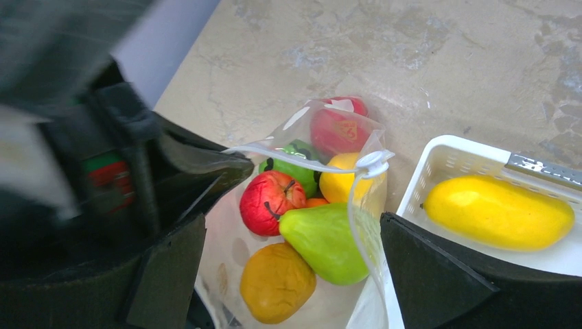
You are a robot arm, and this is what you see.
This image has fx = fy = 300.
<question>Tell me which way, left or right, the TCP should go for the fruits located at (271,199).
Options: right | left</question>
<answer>left</answer>
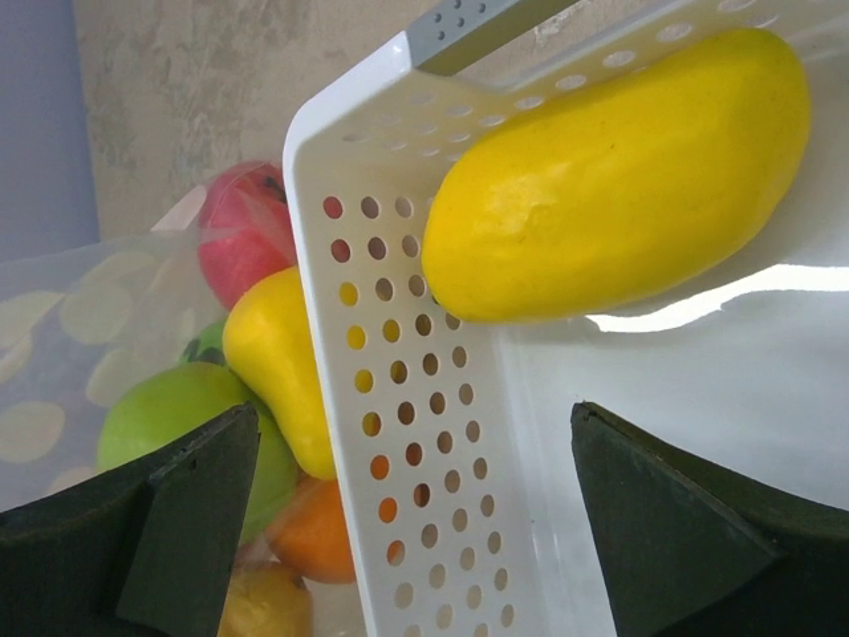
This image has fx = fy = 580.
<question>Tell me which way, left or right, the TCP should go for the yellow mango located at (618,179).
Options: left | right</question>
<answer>right</answer>
